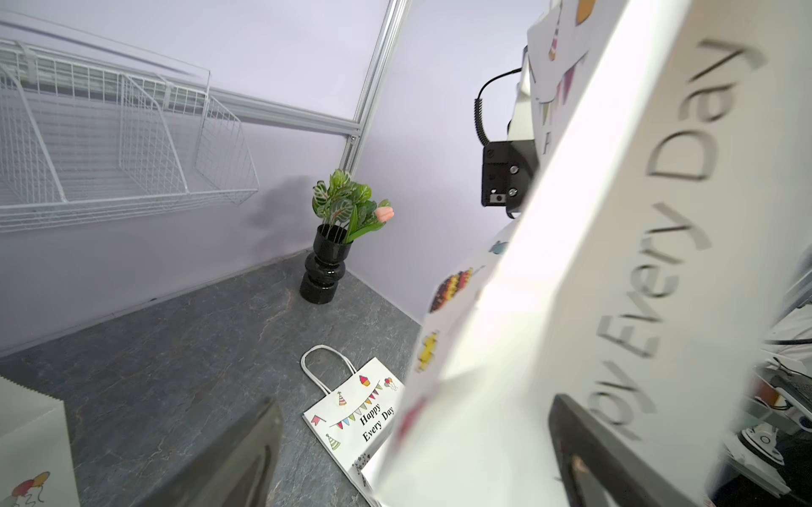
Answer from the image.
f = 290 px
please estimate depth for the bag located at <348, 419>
52.9 cm
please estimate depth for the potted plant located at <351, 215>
67.9 cm
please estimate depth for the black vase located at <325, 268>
70.9 cm
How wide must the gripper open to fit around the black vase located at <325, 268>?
9.9 cm
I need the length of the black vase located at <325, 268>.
19.5 cm
